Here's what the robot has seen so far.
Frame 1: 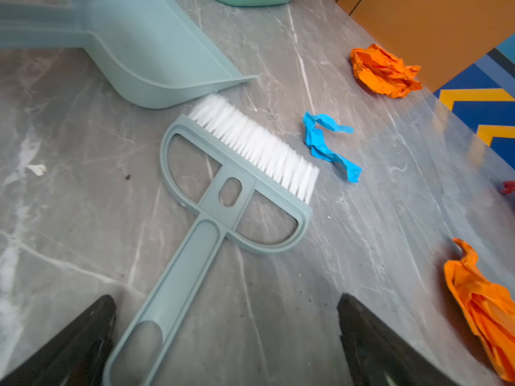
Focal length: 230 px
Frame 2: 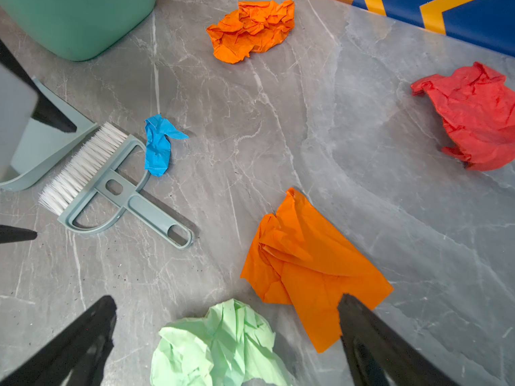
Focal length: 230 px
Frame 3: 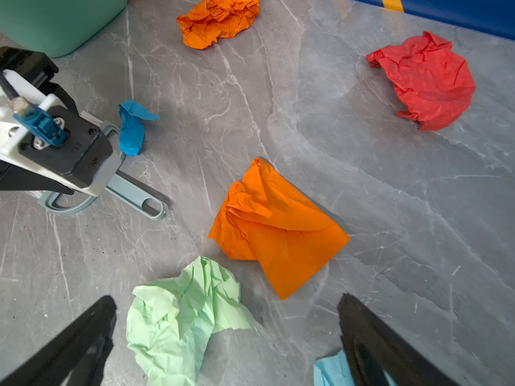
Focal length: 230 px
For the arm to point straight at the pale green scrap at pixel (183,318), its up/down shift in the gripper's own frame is 2.6 in down.
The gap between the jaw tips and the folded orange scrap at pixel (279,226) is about 4.5 in.
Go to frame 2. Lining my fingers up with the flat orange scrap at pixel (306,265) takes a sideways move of 2.6 in right.
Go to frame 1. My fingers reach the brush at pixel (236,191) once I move 0.3 in right, 0.5 in up and 2.7 in forward.
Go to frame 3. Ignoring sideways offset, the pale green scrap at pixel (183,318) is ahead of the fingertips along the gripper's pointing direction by 1.5 in.
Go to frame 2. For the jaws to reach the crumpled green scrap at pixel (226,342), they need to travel 0.1 in right, 3.6 in down and 1.5 in forward.
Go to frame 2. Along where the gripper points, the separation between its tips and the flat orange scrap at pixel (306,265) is 2.9 in.
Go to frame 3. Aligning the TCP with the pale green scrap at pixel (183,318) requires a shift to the left.
